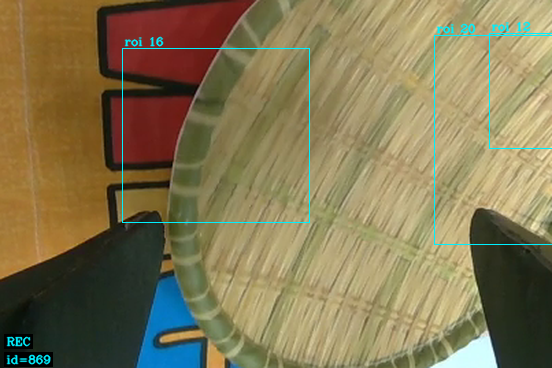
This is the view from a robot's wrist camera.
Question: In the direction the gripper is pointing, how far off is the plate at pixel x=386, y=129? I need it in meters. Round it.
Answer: About 0.05 metres along the axis.

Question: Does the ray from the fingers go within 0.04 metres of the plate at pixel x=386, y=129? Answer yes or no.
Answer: yes

